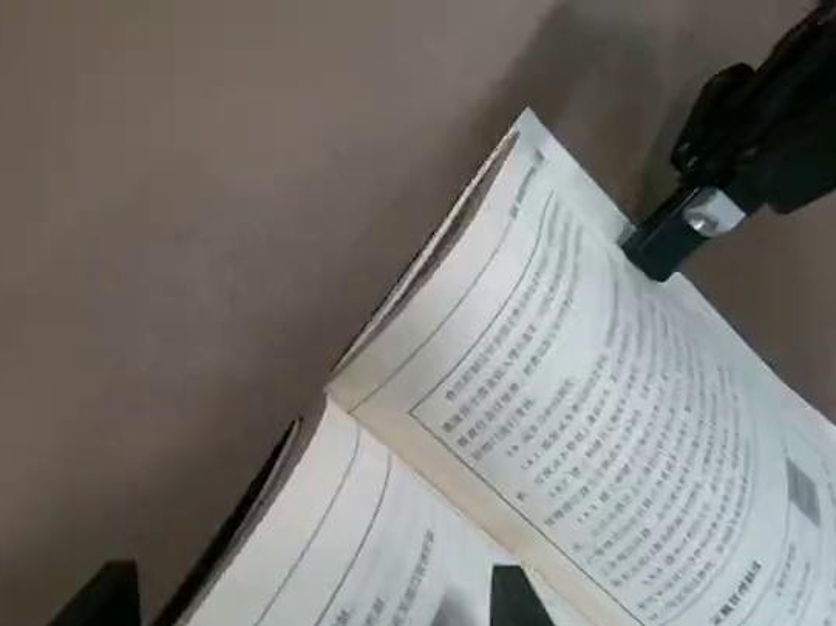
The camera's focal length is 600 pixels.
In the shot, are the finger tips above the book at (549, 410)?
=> No.
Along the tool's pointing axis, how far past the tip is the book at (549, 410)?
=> 3.7 centimetres.
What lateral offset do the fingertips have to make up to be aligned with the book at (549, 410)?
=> 7.0 centimetres right.
